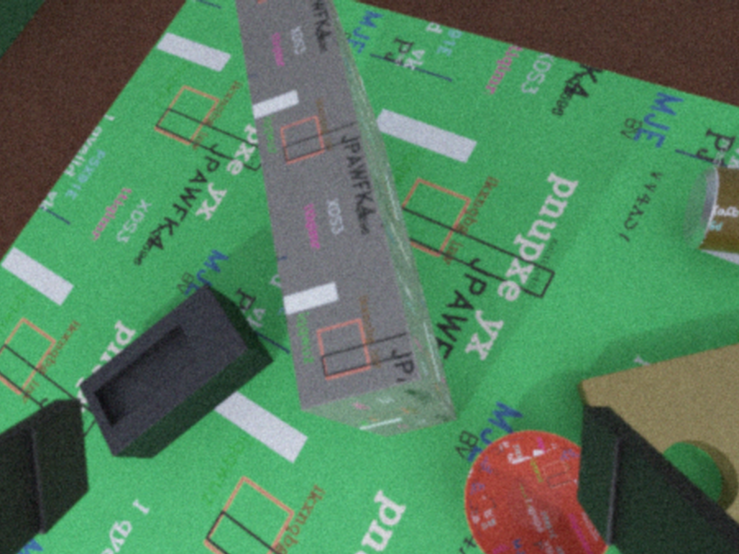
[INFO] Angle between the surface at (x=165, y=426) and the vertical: 1°
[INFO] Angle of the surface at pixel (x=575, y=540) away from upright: 41°
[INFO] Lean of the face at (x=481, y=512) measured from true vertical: 36°
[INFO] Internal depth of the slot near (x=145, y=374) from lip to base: 1 centimeter
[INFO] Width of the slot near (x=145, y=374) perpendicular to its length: 3 centimeters
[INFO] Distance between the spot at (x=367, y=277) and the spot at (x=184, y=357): 22 centimeters
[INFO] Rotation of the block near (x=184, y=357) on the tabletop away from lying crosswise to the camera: 37°
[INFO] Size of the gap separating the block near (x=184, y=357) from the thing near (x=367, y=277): 7 centimeters
